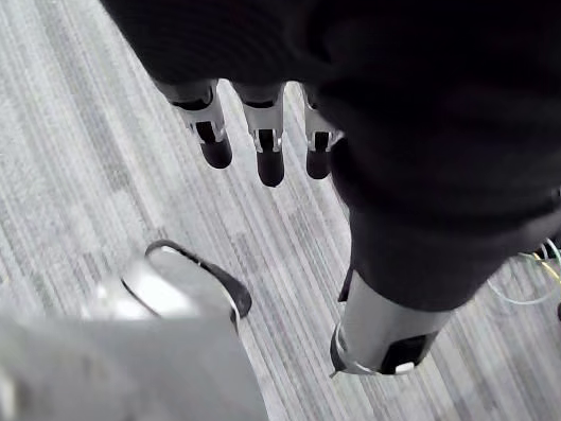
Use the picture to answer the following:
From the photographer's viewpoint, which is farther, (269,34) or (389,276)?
(389,276)

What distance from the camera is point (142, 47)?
3.42 inches

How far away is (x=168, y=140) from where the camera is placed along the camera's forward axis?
23.43 inches

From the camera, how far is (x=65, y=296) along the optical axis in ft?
1.663

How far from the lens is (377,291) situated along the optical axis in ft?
0.321

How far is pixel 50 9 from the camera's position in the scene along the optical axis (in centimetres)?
58.6

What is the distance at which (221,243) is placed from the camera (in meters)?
0.588

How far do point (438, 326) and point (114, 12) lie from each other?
12.8 centimetres

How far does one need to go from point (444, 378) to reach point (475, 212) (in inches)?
31.70

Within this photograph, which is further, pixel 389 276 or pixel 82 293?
pixel 82 293

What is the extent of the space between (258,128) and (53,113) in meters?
0.536

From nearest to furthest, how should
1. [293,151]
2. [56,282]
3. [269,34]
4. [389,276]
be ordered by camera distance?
[269,34] → [389,276] → [56,282] → [293,151]

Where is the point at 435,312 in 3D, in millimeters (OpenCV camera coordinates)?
(47, 31, 94)

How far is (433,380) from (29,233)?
808 millimetres

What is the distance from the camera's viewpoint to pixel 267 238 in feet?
2.022

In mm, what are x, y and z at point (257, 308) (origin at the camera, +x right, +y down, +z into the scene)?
(-43, 179, 587)

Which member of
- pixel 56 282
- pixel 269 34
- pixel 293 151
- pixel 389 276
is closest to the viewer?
pixel 269 34

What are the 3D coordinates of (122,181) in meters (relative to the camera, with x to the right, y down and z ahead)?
(-0.261, -0.046, 0.563)

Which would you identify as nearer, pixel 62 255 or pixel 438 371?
pixel 62 255

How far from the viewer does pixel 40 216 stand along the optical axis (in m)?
0.526

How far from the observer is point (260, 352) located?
575mm

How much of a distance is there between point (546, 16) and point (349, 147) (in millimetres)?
44

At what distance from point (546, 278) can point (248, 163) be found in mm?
876
